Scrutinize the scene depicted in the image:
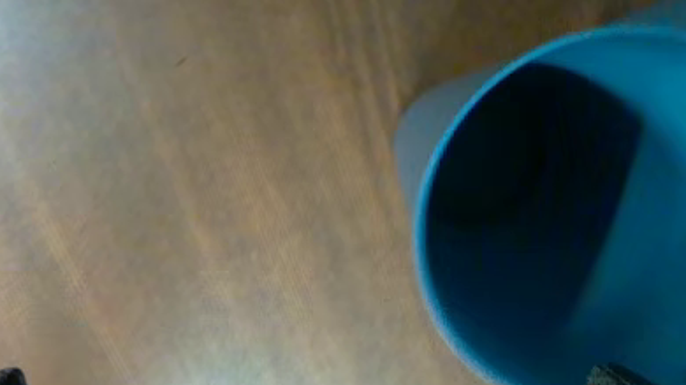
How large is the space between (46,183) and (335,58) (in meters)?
0.169

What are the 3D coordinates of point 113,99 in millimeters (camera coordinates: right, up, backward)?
(-120, 49, -292)

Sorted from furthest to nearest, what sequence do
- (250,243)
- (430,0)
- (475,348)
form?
(250,243) > (430,0) > (475,348)

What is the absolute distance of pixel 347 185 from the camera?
0.300 metres

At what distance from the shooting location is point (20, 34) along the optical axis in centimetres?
28.6

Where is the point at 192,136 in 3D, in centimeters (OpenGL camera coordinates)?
(-7.9, 2.9, -29.6)

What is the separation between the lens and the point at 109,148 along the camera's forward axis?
0.974 ft

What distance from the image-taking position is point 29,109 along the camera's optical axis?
0.293 meters

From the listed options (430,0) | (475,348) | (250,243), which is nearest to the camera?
(475,348)

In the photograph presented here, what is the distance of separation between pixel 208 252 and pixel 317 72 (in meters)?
0.112

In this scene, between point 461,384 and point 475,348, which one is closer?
point 475,348

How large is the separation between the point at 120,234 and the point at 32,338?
84 mm

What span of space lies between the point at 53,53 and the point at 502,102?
231 mm

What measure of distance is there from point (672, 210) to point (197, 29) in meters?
0.223

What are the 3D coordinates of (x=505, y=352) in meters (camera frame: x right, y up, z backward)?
(0.045, -0.044, -0.159)

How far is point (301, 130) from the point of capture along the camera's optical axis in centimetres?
29.5

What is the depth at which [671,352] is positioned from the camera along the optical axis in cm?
15.2

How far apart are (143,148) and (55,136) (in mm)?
48

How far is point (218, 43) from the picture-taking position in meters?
0.287

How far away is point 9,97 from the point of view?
292mm

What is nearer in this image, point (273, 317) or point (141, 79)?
point (141, 79)

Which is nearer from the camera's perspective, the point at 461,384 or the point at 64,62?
the point at 64,62

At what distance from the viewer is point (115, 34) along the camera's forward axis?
286mm
